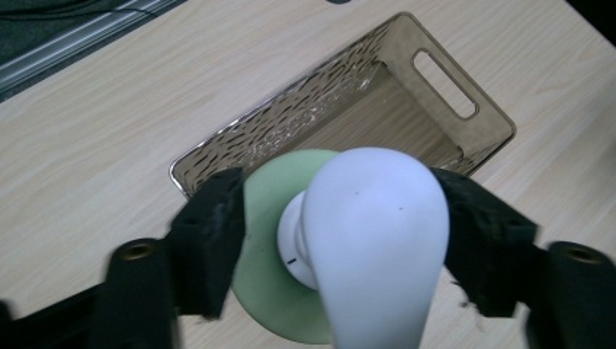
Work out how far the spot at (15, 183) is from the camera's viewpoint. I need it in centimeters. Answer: 30.0
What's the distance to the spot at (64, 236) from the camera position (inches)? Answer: 11.5
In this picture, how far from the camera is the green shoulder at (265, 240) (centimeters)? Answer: 11.6
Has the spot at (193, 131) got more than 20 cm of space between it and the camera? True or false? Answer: True
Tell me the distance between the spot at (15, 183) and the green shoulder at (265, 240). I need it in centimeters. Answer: 32.3
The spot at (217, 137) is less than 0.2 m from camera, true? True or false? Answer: False
